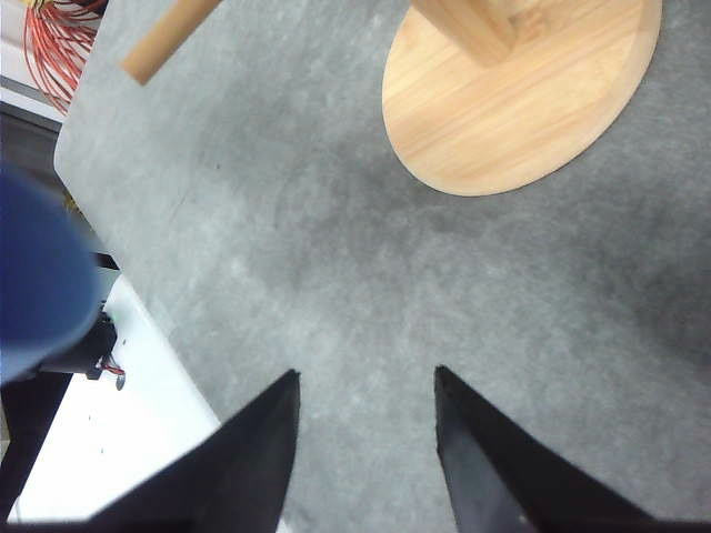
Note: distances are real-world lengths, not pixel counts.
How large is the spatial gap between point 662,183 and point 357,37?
0.237 m

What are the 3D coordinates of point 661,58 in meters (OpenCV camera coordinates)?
(0.128, -0.090, 0.218)

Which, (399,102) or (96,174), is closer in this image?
(399,102)

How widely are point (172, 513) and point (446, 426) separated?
0.058 metres

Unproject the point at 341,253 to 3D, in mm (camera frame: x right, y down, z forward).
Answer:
(-15, -7, 323)

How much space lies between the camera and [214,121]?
0.471 m

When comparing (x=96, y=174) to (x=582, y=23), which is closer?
(x=582, y=23)

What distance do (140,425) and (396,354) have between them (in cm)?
28.6

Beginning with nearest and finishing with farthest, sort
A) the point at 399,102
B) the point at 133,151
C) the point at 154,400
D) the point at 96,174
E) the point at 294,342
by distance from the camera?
1. the point at 399,102
2. the point at 294,342
3. the point at 154,400
4. the point at 133,151
5. the point at 96,174

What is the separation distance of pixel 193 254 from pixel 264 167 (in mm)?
108

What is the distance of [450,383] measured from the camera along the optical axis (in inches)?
4.54

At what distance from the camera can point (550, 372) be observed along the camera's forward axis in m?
0.222

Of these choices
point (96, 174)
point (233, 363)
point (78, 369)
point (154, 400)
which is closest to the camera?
point (233, 363)

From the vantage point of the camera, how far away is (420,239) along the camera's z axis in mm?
284

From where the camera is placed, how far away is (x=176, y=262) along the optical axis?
0.463 metres

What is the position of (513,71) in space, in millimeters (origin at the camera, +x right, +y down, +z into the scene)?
(74, -96, 251)

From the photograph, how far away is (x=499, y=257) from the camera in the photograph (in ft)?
0.819

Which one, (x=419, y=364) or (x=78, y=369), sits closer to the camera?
(x=419, y=364)

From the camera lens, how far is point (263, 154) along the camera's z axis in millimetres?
405

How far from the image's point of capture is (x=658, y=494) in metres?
0.188

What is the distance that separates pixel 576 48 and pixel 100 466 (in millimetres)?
518

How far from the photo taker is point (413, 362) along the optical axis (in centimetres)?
27.0

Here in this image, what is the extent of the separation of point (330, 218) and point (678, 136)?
201 mm
